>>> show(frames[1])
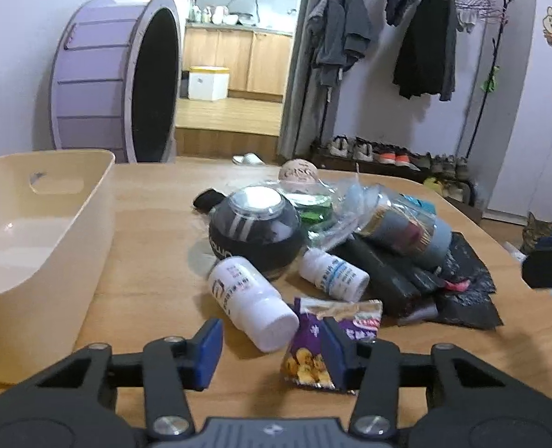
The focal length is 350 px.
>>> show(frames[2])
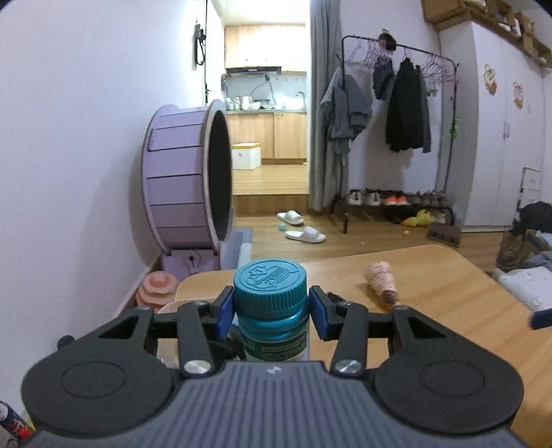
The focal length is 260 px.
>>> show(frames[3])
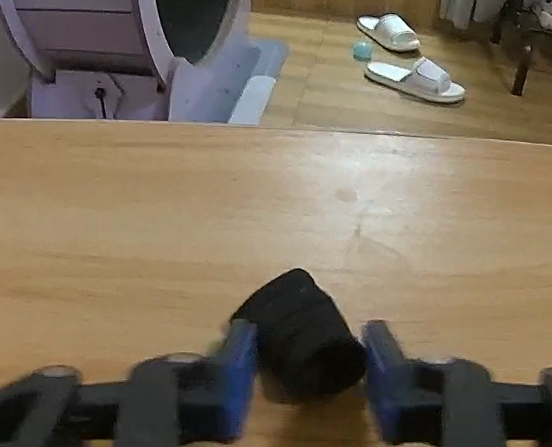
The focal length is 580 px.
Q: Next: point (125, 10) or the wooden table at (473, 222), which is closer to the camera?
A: the wooden table at (473, 222)
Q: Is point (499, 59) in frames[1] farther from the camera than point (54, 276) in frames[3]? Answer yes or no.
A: yes
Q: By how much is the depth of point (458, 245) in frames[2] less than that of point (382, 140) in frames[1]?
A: 0.501 meters
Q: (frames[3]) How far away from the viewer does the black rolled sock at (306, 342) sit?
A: ~0.151 meters
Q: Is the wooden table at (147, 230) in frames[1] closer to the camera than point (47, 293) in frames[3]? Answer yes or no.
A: no
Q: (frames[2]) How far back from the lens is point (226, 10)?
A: ~2.439 meters
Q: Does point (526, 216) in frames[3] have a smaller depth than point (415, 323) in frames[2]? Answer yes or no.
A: no
